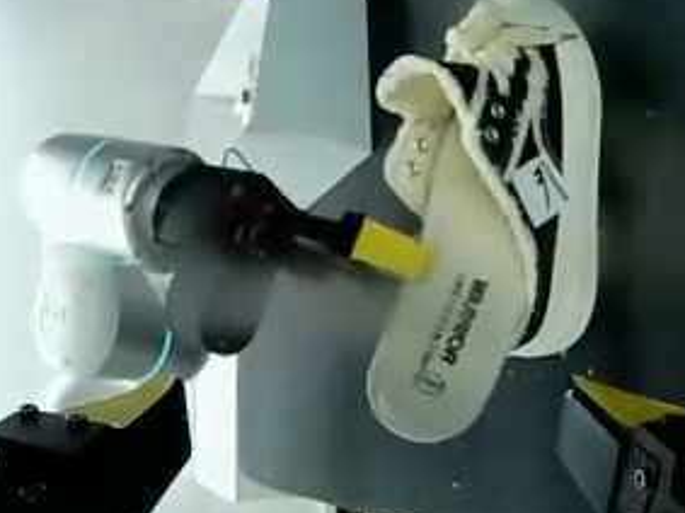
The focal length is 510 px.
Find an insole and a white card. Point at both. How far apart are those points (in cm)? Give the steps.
Insole: pixel (458, 318), depth ≈ 25.7 cm
White card: pixel (538, 185), depth ≈ 28.1 cm
Offset in the image plane ≈ 8.6 cm
Depth offset = 28.1 - 25.7 = 2.4 cm
Distance = √(offset in the image plane² + depth offset²) = √(8.6² + 2.4²) = 8.9 cm
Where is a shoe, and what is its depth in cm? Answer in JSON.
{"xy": [516, 83], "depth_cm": 29.5}
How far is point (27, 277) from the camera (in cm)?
131.8
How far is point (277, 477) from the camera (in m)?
0.603
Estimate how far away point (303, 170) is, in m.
0.583
